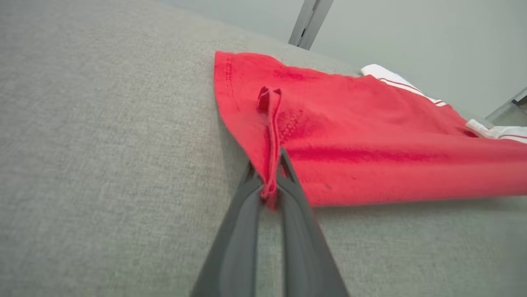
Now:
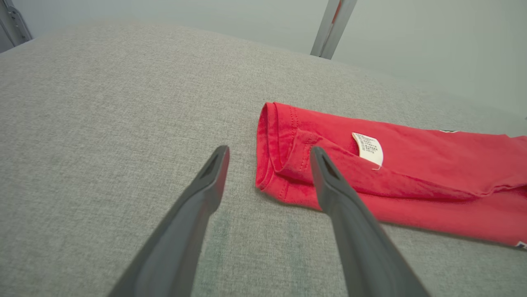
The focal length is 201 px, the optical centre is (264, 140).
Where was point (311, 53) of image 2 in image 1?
[289, 40]
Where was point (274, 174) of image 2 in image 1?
moved
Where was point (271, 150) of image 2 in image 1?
moved
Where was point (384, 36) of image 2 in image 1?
[363, 29]
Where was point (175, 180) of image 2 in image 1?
[101, 206]
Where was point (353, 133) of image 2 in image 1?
moved
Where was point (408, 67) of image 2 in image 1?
[384, 62]
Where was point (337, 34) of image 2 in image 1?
[317, 23]
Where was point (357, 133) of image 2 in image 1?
moved
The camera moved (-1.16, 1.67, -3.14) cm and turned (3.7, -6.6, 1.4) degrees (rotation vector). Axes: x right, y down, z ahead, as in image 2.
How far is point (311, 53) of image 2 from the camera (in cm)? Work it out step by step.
Match in image 1: (289, 40)
Lens distortion: small
Corrected for the turn = (289, 40) rotated by (-3.7, 6.6, -1.4) degrees = (310, 53)
Parallax in x = 310 - 311 = -1 px, too small to triangulate
Estimated depth ~ 66.6 cm
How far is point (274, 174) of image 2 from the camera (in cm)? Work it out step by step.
Match in image 1: it moved, so can't triangulate
Estimated depth ~ 15.2 cm
